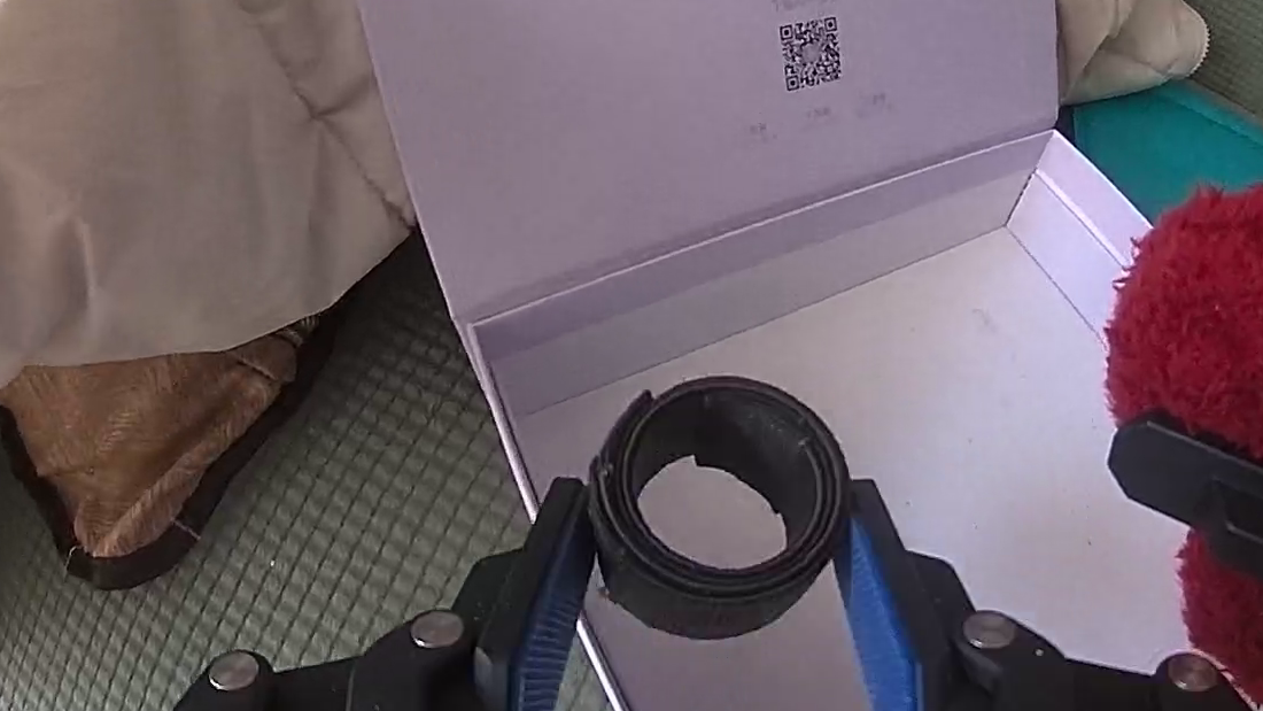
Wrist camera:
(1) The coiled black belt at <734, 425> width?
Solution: 4.2 centimetres
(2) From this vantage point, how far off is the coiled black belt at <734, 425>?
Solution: 12.6 centimetres
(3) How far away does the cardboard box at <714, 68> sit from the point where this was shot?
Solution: 18.0 centimetres
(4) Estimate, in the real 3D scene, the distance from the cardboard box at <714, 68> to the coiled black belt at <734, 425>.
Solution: 10.0 centimetres
